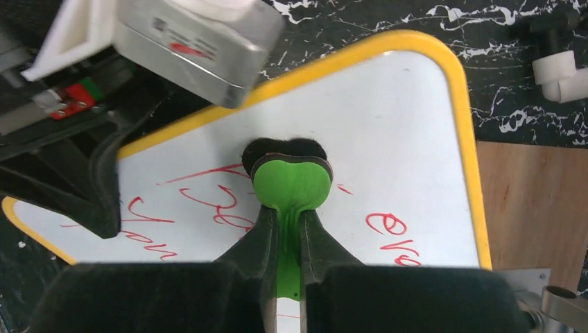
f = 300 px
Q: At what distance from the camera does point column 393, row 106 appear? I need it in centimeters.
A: 12.3 centimeters
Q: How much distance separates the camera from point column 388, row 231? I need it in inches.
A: 6.6 inches
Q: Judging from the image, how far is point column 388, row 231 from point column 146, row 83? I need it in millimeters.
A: 140 millimeters
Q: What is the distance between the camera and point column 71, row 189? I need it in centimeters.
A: 15.6 centimeters
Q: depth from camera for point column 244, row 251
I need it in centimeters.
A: 8.5 centimeters
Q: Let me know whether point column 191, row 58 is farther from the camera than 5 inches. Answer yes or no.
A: no
